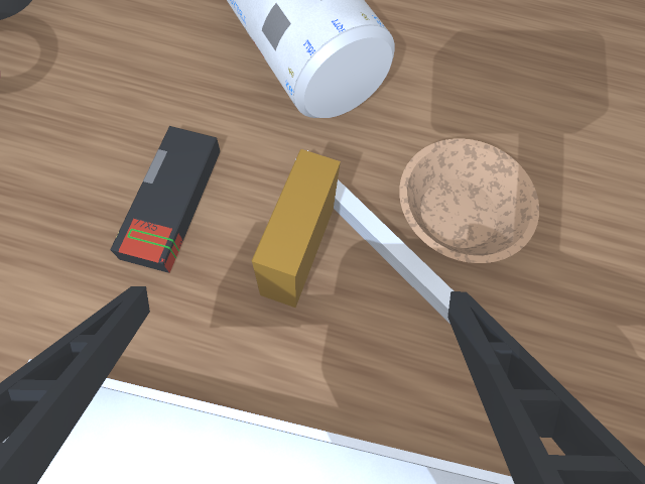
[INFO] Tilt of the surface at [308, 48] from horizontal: 41°
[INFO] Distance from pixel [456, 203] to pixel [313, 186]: 0.098 m
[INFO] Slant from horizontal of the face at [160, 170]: 0°
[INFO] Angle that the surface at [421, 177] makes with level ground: 57°
